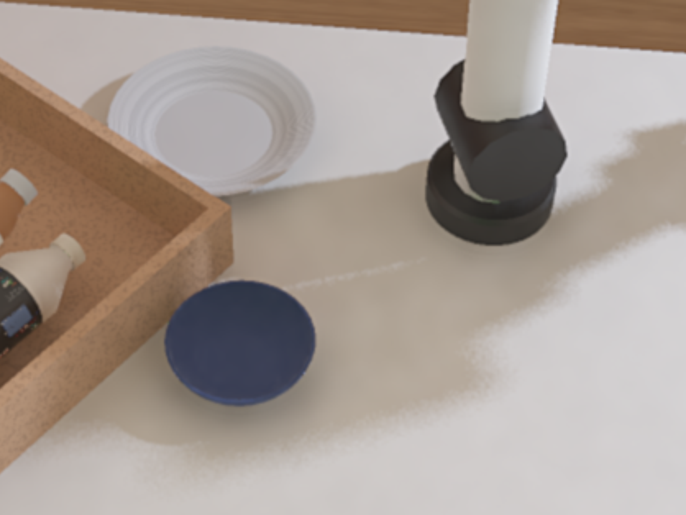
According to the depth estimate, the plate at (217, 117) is 143 cm from the camera.
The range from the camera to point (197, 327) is 126 cm.
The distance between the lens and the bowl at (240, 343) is 126 cm.
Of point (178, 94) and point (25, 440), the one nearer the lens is point (25, 440).
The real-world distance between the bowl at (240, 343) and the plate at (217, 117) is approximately 27 cm.
